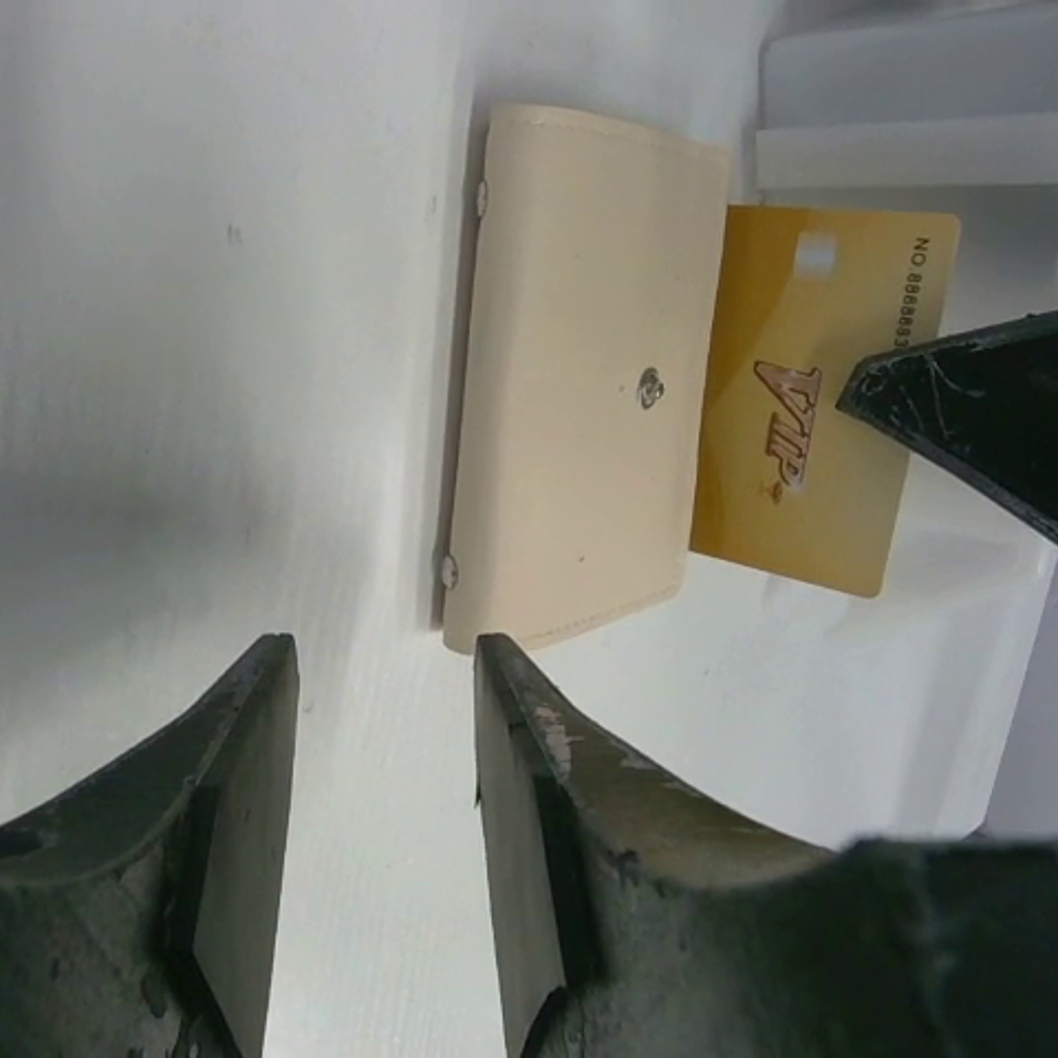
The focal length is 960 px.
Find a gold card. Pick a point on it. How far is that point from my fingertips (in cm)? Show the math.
Where the fingertips would meet: at (383, 651), depth ≈ 14.9 cm
Gold card: at (832, 274), depth ≈ 20.8 cm
Forward = object depth - fingertip depth = 20.8 - 14.9 = 5.9 cm
Right of the fingertips ≈ 9.8 cm
Down from the fingertips ≈ -7.5 cm
Straight-line distance = √(forward² + right² + down²) = √(5.9² + 9.8² + (-7.5)²) = 13.7 cm
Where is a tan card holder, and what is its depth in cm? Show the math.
Pixel: (605, 188)
Edges: (562, 638), (611, 120)
Size in pixels = √((611 - 562)² + (638 - 120)²) = 520 px
Real size ≈ 10.3 cm
Depth = focal length × real size / size in pixels = 960 × 10.3 / 520 = 19.0 cm
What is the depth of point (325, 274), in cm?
16.0
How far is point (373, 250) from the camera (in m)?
0.166
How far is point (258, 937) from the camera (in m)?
0.104
